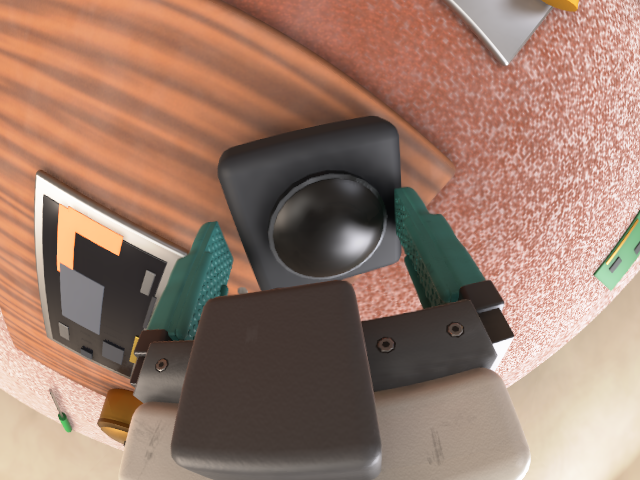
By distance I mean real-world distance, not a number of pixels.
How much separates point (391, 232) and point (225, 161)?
9.5cm

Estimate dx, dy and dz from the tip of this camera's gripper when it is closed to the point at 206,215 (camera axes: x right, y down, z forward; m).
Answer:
(-0.067, -0.008, 0.023)

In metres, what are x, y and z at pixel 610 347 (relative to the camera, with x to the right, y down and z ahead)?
(1.489, 0.551, 0.917)

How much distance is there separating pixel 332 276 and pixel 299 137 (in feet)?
0.246

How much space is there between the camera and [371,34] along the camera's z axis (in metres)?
0.137

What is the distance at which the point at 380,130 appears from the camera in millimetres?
130

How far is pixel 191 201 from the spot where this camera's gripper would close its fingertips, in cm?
7.9

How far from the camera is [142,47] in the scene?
0.382 ft

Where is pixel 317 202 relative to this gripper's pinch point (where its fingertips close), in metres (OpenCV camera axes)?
(0.005, -0.009, -0.031)

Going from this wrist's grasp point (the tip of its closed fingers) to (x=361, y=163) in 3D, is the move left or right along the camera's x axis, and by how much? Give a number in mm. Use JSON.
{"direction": "right", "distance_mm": 26}

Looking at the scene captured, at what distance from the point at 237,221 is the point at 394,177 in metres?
0.081

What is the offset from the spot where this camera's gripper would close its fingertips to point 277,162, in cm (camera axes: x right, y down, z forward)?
(-1.2, -2.6, -3.2)

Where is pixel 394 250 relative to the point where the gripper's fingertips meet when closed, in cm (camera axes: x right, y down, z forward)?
(5.0, 1.4, 1.2)

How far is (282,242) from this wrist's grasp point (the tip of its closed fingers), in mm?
26

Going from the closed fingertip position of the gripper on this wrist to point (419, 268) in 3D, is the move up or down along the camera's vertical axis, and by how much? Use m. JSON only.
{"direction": "down", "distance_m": 0.020}

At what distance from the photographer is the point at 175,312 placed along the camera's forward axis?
10.1 cm

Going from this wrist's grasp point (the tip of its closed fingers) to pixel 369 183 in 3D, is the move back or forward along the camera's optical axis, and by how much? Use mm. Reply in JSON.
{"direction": "back", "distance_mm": 18}

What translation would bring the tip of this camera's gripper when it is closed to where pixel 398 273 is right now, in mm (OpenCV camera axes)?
(72, 36, 84)

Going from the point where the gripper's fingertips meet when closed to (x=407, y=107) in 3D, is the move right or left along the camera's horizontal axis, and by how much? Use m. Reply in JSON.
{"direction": "right", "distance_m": 0.060}

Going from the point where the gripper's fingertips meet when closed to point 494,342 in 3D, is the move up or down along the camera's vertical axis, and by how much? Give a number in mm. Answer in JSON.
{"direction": "down", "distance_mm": 36}
